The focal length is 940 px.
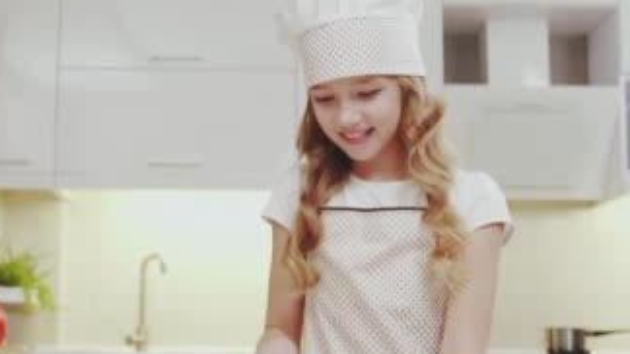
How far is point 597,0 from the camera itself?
3.16m

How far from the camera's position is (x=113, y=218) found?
3296 mm

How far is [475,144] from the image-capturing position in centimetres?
307

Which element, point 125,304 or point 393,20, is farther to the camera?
point 125,304

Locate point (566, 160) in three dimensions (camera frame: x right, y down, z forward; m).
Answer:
(0.80, -0.05, 3.08)

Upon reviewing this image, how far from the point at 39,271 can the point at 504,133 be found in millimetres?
1635

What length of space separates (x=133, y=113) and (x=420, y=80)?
173 cm

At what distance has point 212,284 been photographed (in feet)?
10.8

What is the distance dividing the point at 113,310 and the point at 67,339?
0.19 metres

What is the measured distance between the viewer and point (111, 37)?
10.1 feet

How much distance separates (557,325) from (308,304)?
75.5 inches

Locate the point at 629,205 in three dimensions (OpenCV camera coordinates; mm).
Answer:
(1086, 100, 3345)

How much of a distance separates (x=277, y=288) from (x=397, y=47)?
1.43 ft

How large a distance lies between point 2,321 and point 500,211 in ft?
2.92

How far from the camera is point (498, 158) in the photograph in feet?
10.1

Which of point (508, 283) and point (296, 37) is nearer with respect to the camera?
point (296, 37)

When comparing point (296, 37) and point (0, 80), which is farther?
point (0, 80)

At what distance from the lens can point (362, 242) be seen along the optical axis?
1.51 meters

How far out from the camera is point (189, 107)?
9.98 feet

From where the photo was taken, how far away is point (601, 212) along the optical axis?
132 inches

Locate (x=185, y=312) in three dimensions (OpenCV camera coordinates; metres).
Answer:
(-0.45, 0.47, 3.27)
